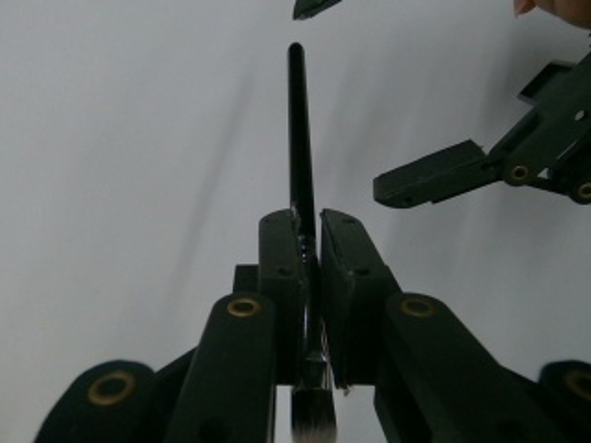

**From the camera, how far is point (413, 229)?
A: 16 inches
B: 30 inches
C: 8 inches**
C

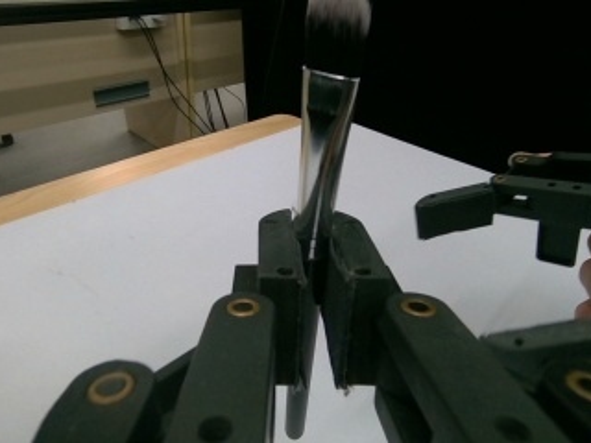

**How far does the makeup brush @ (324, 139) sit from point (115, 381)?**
2 inches

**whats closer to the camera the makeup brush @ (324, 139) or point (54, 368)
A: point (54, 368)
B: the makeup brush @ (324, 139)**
B

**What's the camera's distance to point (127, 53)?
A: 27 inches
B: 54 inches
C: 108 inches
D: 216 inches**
B

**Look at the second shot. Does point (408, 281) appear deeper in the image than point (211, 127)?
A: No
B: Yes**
A

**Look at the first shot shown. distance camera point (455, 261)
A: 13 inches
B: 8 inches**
B

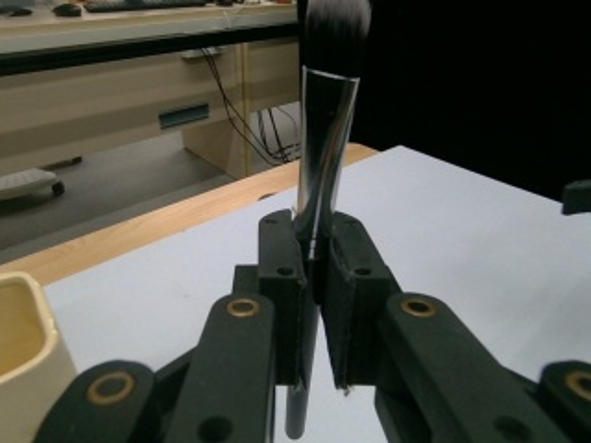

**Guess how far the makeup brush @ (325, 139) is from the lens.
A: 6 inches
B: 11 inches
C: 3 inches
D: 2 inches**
C

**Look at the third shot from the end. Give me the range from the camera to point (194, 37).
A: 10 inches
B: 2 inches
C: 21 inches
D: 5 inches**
A

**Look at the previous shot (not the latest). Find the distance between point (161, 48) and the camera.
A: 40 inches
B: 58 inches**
B

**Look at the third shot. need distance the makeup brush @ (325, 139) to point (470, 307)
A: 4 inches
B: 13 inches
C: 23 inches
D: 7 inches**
B

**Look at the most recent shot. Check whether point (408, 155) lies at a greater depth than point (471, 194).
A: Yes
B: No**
A

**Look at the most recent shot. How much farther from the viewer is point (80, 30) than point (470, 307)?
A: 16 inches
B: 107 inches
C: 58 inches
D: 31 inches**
D

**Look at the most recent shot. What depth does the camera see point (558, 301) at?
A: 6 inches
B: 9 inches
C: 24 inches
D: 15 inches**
D

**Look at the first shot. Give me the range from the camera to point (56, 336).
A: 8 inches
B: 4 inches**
A

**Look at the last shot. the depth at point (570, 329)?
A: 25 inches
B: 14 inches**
B

